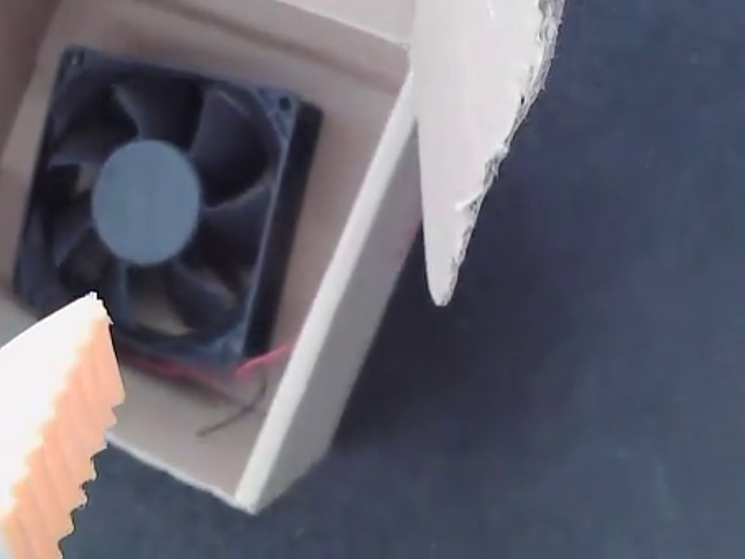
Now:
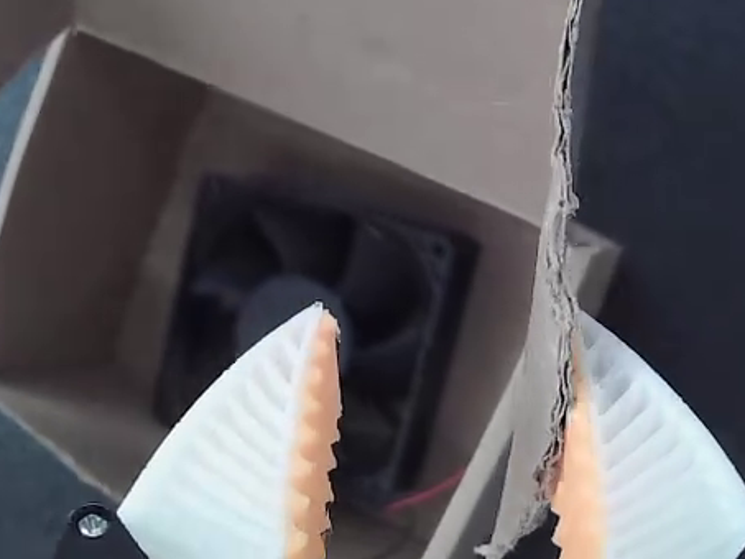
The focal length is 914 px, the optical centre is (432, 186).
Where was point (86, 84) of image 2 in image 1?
out of view
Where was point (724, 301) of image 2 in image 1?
[564, 160]
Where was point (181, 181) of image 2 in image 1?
[41, 68]
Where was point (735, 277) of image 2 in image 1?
[574, 136]
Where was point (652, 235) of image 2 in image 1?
hidden
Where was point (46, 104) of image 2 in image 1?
out of view
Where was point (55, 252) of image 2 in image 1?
out of view
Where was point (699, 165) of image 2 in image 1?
hidden
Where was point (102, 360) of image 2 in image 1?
out of view
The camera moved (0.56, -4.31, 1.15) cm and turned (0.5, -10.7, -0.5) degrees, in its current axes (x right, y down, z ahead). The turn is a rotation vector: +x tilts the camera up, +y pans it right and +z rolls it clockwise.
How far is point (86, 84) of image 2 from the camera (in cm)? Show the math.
Match in image 1: out of view, so can't triangulate
Estimated depth ≈ 27.7 cm
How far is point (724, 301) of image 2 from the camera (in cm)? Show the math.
Match in image 1: (564, 160)
Lens distortion: too large to triangulate
Estimated depth ≈ 28.1 cm
